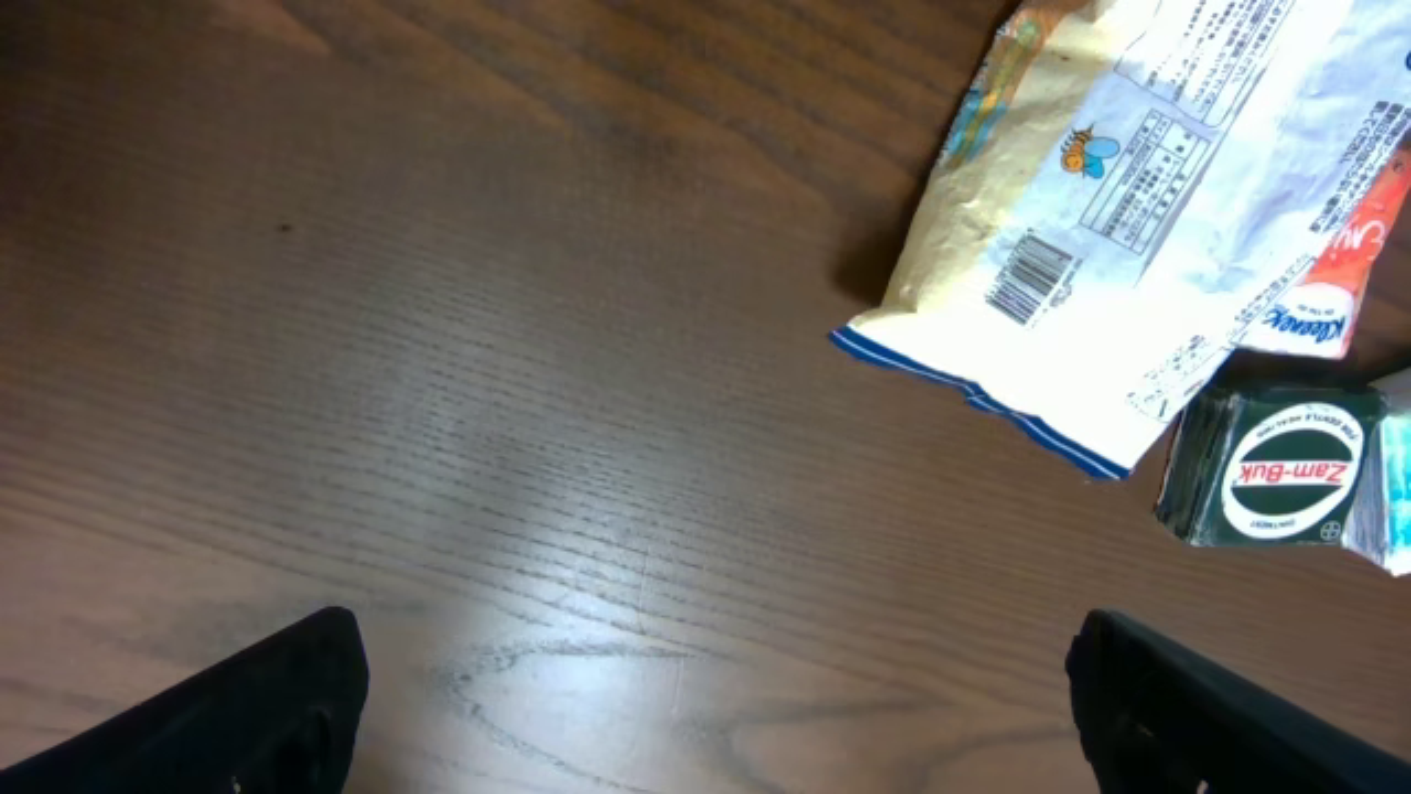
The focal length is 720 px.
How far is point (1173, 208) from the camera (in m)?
0.21
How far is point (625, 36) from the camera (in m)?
0.22
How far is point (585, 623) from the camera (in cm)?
28.3
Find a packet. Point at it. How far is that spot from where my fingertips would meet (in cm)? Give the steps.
Where the fingertips would meet: pixel (705, 652), depth ≈ 9.5 cm
Packet: pixel (1178, 131), depth ≈ 20.5 cm
Forward = object depth - fingertip depth = 20.5 - 9.5 = 11.0 cm
Right of the fingertips ≈ 13.6 cm
Down from the fingertips ≈ -11.1 cm
Total distance = √(forward² + right² + down²) = √(11.0² + 13.6² + (-11.1)²) = 20.7 cm
